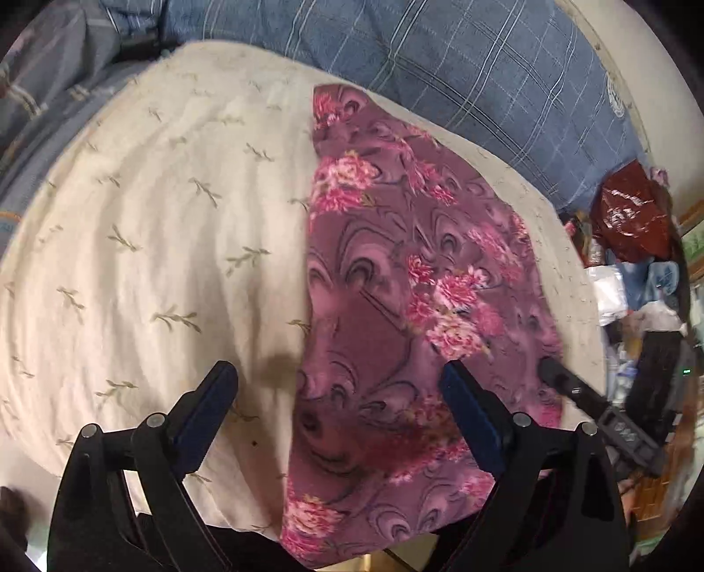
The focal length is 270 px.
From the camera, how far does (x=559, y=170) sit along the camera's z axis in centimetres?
40.7

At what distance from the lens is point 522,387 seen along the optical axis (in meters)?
0.146

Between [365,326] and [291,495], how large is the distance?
8.0 cm

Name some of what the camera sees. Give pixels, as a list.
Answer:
- dark red bag (629, 216)

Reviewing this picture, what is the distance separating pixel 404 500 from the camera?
0.346ft

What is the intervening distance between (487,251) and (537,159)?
0.450 metres

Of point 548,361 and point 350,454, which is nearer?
point 350,454

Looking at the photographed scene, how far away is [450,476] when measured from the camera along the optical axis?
12.0cm

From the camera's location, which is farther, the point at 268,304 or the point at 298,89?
the point at 298,89

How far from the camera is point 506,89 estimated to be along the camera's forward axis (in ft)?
0.952

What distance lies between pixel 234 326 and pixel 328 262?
0.173ft

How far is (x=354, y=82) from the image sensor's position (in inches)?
12.10

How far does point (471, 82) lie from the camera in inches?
11.55

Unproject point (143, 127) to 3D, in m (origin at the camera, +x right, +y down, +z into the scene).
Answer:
(-0.146, -0.122, 0.129)

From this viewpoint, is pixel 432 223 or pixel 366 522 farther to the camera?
pixel 432 223

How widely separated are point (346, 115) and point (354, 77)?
0.793 ft

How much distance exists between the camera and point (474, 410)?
0.251ft

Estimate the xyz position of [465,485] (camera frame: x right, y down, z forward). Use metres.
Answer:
(0.074, 0.116, 0.122)
